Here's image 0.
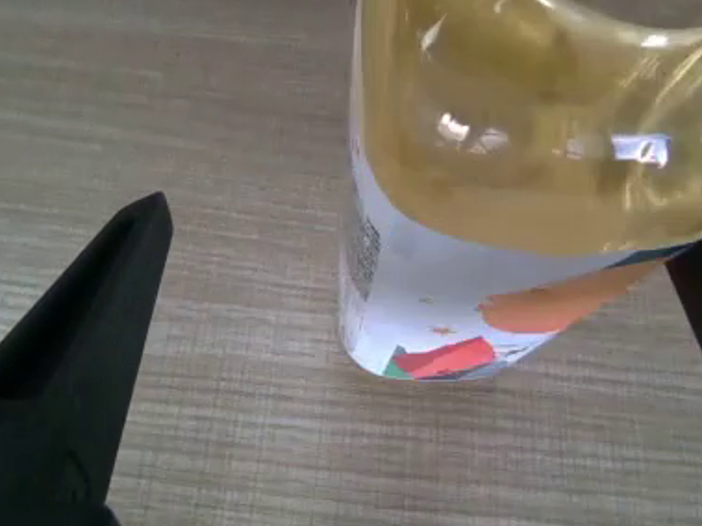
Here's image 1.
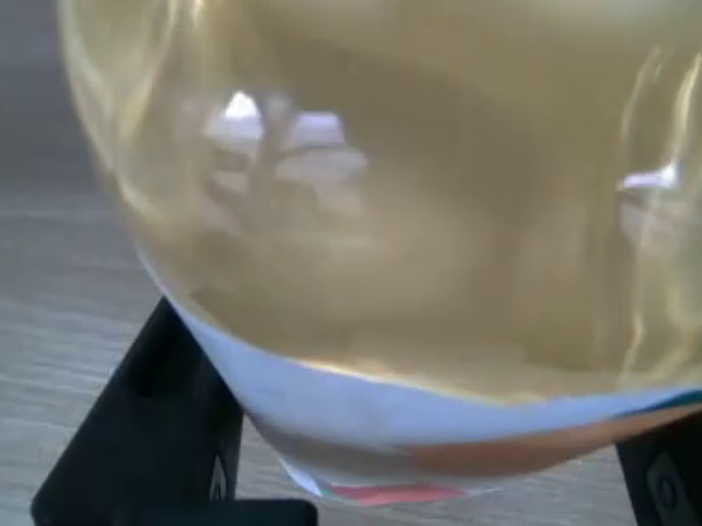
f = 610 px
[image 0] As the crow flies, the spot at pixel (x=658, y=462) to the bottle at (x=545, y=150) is 16 centimeters.
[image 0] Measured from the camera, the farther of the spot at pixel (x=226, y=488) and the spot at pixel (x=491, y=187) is the spot at pixel (x=226, y=488).
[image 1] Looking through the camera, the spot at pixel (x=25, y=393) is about 25 centimeters away.
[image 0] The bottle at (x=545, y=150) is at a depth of 8 centimeters.
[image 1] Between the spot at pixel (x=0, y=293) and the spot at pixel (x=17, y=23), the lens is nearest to the spot at pixel (x=0, y=293).
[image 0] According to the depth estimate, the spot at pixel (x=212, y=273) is 22 centimeters from the camera.
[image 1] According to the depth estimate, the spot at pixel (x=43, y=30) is 39 centimeters from the camera.
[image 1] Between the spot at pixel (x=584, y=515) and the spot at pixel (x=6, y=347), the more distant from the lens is the spot at pixel (x=6, y=347).
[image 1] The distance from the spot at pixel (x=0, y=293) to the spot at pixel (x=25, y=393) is 5 centimeters.
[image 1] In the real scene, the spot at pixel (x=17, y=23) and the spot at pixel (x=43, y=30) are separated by 2 centimeters, point to point.
